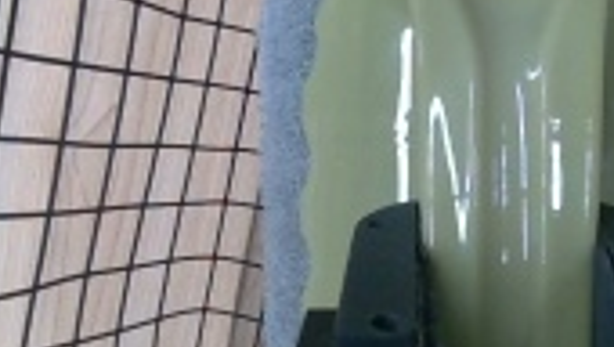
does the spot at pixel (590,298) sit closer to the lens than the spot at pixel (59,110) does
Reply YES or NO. YES
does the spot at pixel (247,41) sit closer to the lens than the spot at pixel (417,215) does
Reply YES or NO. NO
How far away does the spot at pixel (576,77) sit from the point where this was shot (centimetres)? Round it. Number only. 9
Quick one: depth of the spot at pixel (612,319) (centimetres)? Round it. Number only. 8
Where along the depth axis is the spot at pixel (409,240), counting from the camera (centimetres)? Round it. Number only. 9
